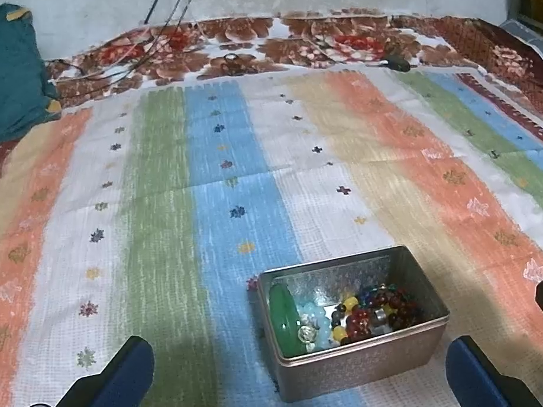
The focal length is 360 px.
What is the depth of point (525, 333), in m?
0.321
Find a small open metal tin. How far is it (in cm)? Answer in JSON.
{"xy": [355, 366], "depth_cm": 26.7}
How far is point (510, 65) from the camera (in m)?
0.950
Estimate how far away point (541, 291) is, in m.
0.129
